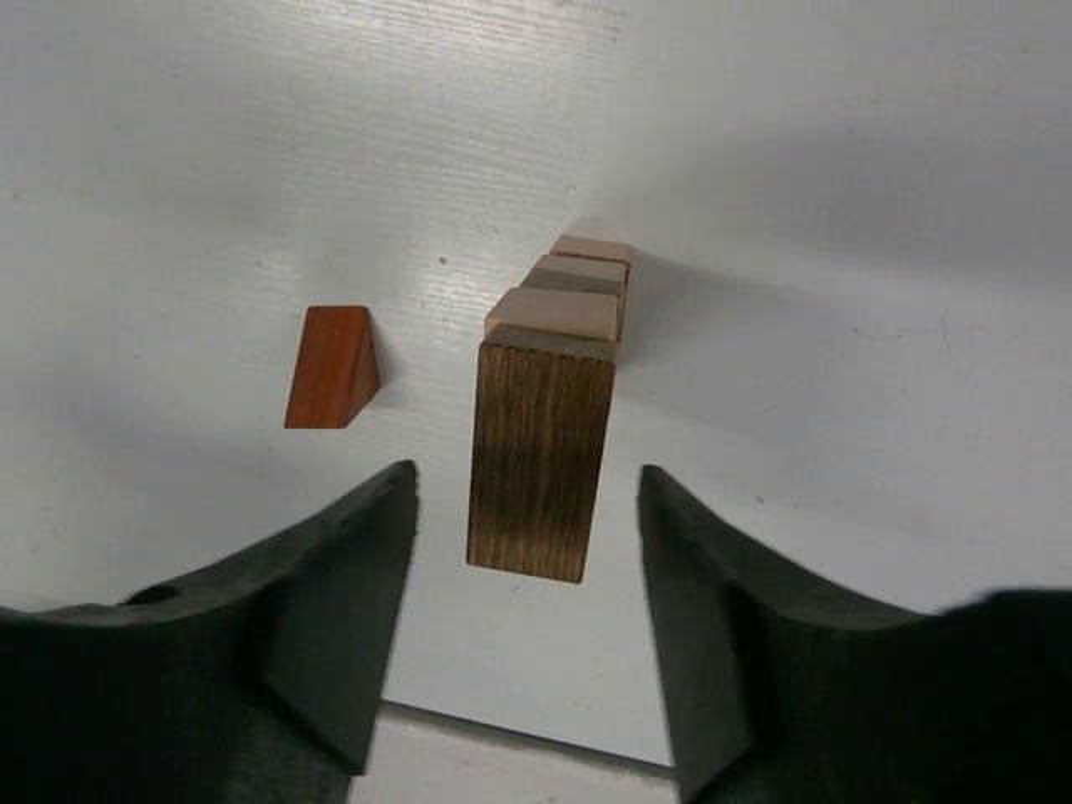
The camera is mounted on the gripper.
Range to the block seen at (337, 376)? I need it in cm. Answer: 29.0 cm
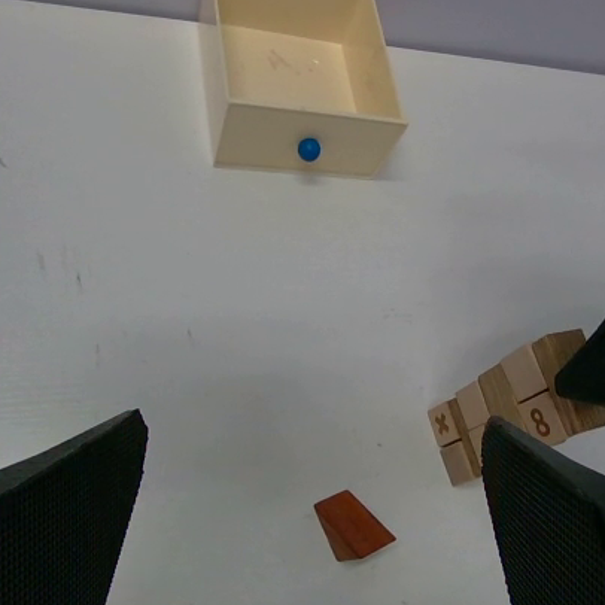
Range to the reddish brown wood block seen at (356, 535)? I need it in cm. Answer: 38.3 cm
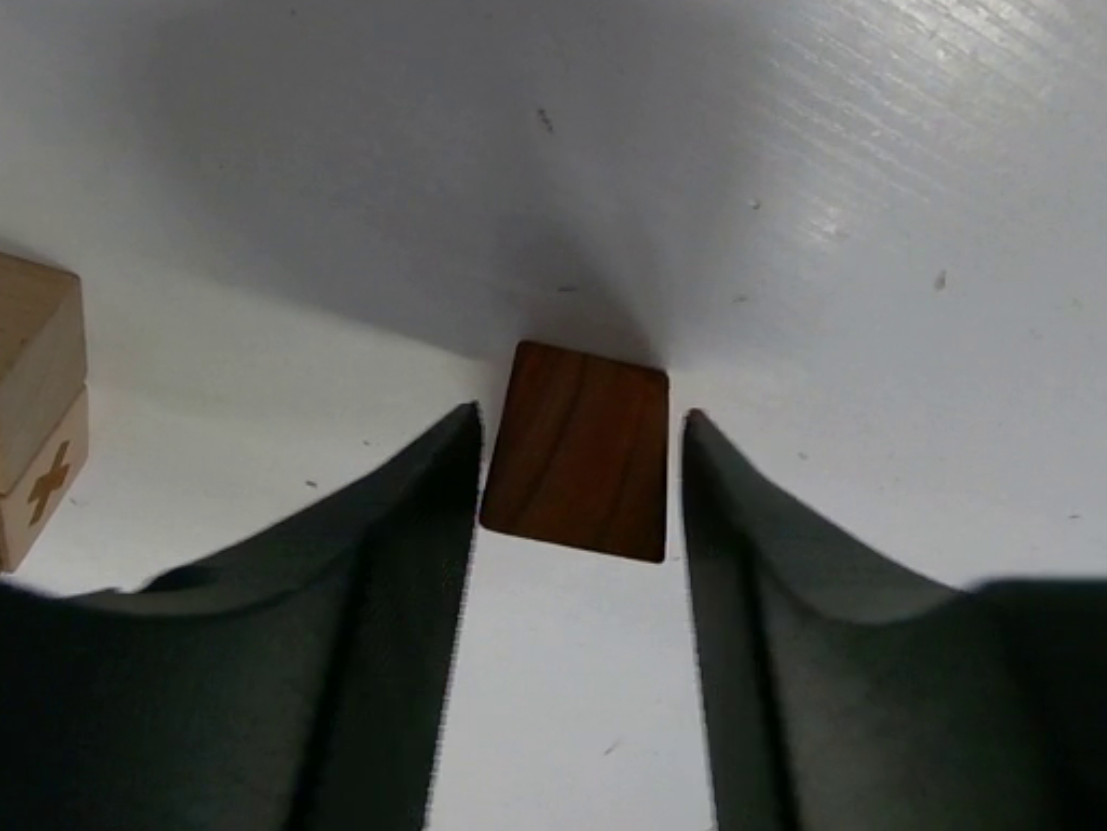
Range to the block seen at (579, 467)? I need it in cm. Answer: 14.1 cm
